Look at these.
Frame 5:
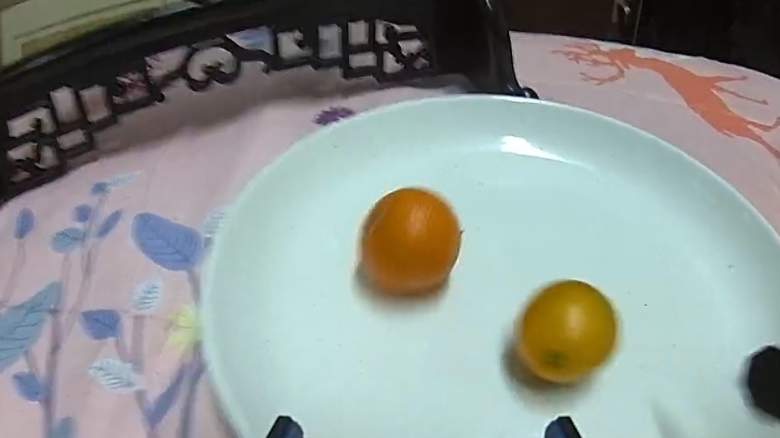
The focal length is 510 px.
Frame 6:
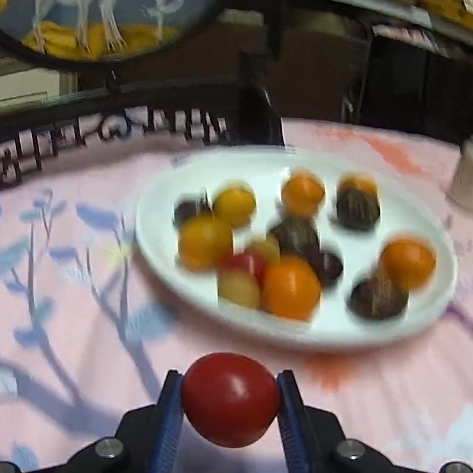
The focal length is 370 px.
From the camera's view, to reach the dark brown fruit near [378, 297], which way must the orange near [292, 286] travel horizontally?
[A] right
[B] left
[A]

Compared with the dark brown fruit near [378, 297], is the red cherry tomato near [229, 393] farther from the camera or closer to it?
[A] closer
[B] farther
[A]

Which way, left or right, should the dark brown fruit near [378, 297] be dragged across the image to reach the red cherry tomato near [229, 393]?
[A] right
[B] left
[B]

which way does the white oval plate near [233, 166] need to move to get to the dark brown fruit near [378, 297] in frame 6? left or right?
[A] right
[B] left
[A]

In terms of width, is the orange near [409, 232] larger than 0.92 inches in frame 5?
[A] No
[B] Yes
[B]

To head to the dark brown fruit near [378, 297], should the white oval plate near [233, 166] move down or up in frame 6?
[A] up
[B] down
[B]

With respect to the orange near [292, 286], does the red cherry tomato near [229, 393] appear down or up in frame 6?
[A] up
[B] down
[B]

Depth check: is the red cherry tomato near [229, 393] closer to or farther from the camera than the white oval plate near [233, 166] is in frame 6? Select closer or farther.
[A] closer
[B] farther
[A]

